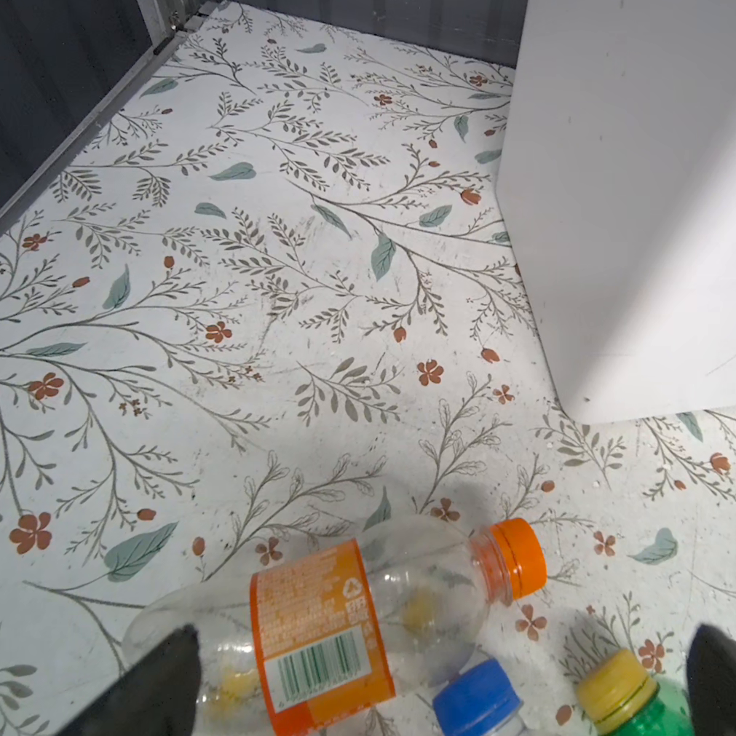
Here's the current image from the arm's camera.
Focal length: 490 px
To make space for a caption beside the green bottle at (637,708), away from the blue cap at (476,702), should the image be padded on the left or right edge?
right
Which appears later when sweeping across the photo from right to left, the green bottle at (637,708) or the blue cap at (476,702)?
the blue cap
